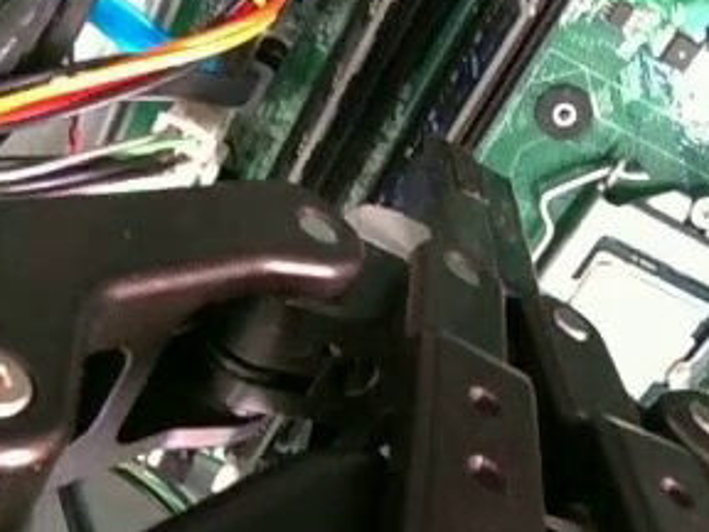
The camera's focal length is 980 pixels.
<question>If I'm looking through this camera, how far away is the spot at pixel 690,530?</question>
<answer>Estimated at 9 cm.</answer>
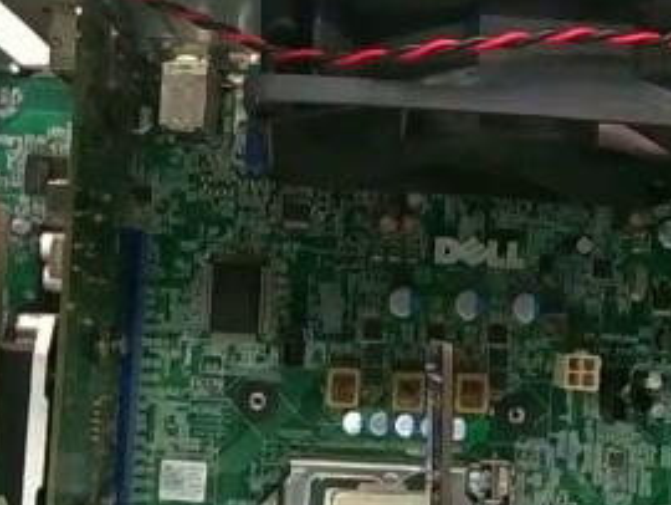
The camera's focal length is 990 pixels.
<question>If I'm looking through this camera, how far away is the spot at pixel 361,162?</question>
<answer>Estimated at 21 cm.</answer>
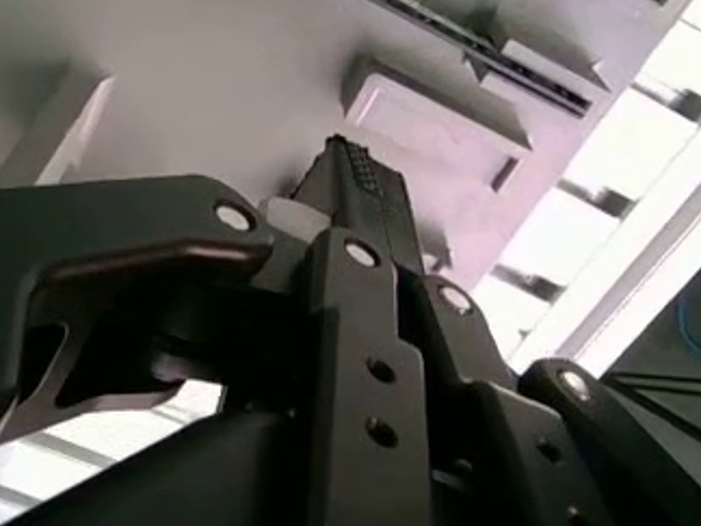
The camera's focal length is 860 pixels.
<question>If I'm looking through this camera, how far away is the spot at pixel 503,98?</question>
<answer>Estimated at 26 cm.</answer>
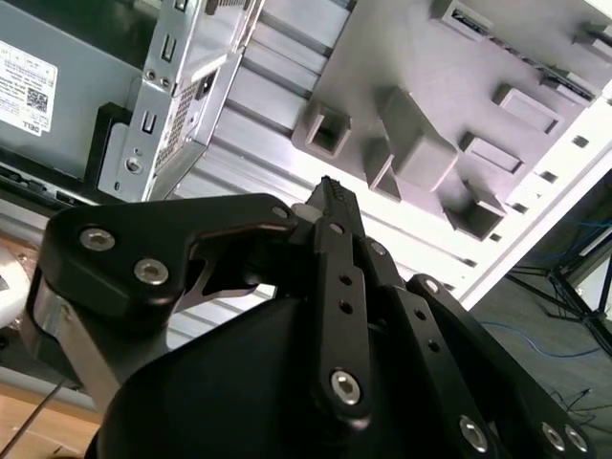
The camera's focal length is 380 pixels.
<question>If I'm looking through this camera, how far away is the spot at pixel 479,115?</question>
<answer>Estimated at 33 cm.</answer>
